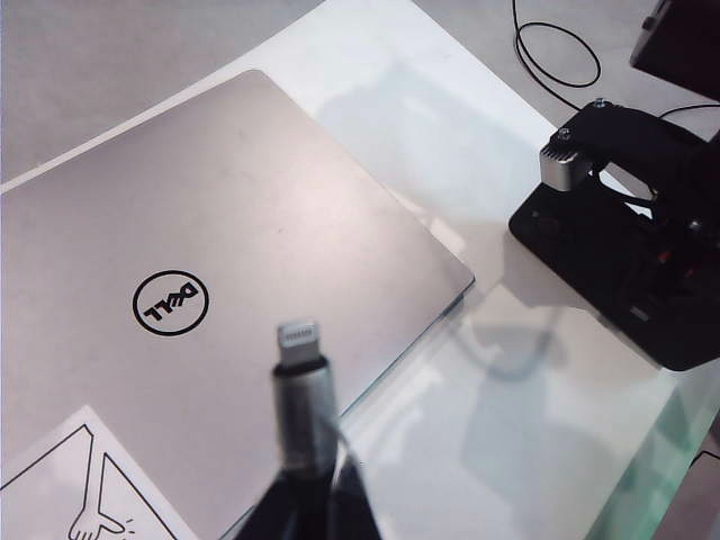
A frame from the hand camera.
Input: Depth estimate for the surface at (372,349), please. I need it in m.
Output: Approx. 0.310 m
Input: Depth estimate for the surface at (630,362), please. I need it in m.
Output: Approx. 0.373 m
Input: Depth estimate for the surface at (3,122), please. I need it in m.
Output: Approx. 1.063 m
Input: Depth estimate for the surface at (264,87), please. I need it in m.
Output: Approx. 0.376 m
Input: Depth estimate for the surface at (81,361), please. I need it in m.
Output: Approx. 0.266 m
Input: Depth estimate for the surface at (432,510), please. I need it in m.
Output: Approx. 0.296 m
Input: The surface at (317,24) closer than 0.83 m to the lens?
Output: Yes
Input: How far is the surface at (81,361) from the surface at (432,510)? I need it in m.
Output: Approx. 0.209 m
